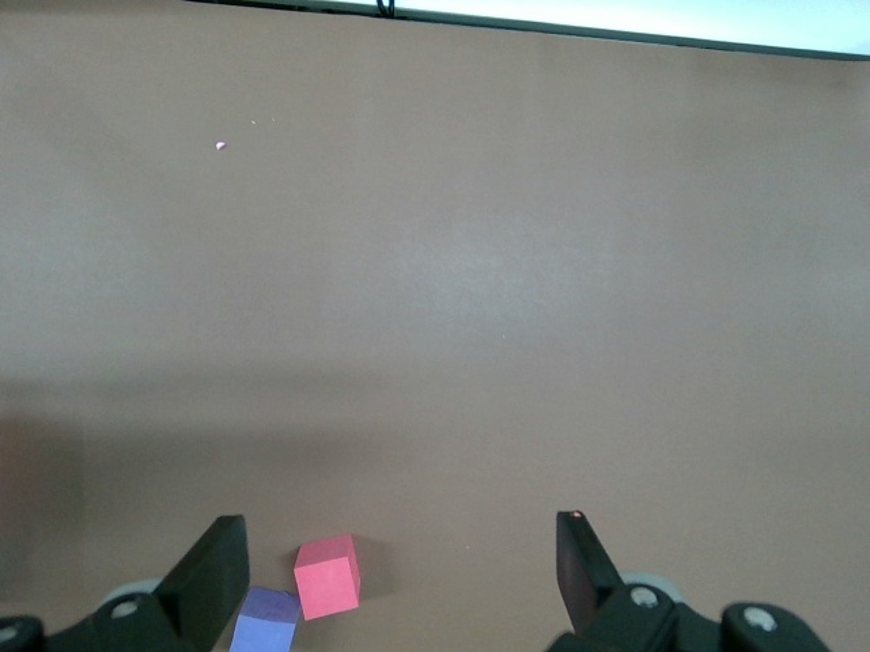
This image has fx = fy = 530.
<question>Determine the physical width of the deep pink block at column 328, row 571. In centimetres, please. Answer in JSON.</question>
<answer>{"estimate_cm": 6.5}</answer>
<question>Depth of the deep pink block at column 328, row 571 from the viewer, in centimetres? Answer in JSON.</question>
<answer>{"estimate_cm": 56.2}</answer>
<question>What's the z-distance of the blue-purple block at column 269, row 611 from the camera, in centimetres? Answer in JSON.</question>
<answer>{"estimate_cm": 57.5}</answer>
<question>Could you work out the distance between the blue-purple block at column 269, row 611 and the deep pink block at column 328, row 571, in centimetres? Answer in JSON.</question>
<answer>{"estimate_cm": 8.6}</answer>
